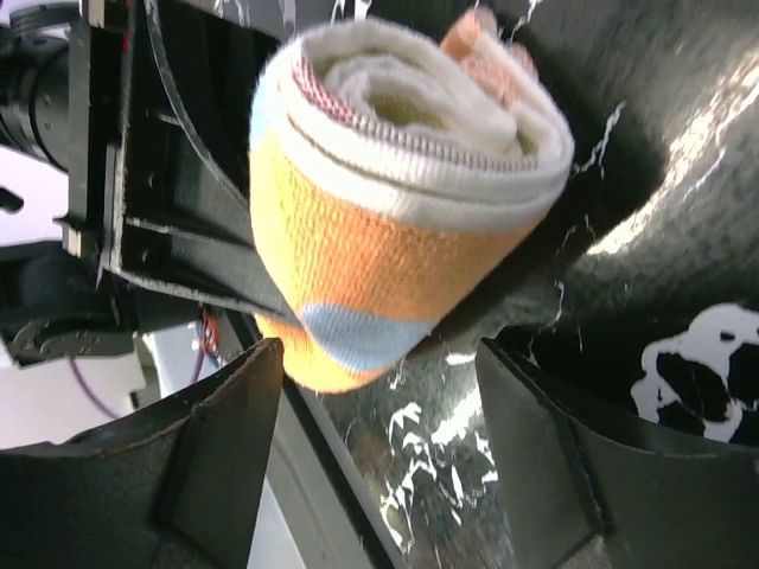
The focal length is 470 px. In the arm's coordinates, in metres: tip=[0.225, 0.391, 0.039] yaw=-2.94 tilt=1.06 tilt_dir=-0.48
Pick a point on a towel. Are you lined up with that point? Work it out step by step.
Towel: pixel (407, 165)
Going straight down, the gripper lands at: (378, 350)
Error right in the picture ≈ 0.044 m
Error up in the picture ≈ 0.058 m
Picture right, in the arm's axes = (cos(yaw), sin(yaw)) = (cos(-2.94), sin(-2.94)) = (-0.980, -0.200)
Picture up, in the arm's axes = (-sin(yaw), cos(yaw)) = (0.200, -0.980)
Move = error right × picture right + error up × picture up = 0.044 × (-0.980, -0.200) + 0.058 × (0.200, -0.980) = (-0.032, -0.066) m
Target = tip + move = (0.225, 0.391) + (-0.032, -0.066) = (0.193, 0.325) m
Length of the move = √((-0.032)² + (-0.066)²) = 0.073 m
Lined up (within 0.02 m)? 0.073 ≥ 0.02, so no
